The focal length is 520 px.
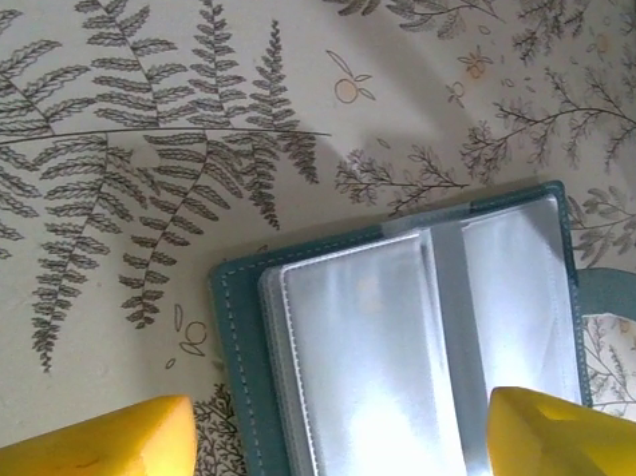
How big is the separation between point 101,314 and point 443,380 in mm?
108

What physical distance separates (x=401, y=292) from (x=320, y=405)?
0.042 meters

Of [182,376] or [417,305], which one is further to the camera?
[417,305]

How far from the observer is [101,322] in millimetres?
126

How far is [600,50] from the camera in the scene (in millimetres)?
246

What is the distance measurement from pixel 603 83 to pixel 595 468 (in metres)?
0.234

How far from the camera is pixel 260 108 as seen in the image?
0.150 m

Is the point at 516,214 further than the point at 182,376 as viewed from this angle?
Yes

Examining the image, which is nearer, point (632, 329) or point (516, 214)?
point (516, 214)

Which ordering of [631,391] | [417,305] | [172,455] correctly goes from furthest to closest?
[631,391], [417,305], [172,455]

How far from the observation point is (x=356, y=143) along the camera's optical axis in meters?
0.168

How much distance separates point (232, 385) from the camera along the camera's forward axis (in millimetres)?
139

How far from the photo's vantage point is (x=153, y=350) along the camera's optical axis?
0.133 m

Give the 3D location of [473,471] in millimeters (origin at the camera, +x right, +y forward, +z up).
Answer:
(54, 180, -81)

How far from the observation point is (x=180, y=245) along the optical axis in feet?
0.449

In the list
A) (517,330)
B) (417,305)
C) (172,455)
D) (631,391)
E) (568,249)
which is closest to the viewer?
(172,455)

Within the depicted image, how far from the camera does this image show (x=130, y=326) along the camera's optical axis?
0.130m

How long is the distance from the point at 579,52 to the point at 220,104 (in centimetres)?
18.2

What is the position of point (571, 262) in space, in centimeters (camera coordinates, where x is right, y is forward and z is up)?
(10.7, 21.7, -1.0)

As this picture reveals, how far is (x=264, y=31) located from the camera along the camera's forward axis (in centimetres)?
15.1

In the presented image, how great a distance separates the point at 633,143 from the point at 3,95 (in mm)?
273

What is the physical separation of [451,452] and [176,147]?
0.430 feet

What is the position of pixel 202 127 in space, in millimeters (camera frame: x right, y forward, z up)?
(-31, 141, 30)
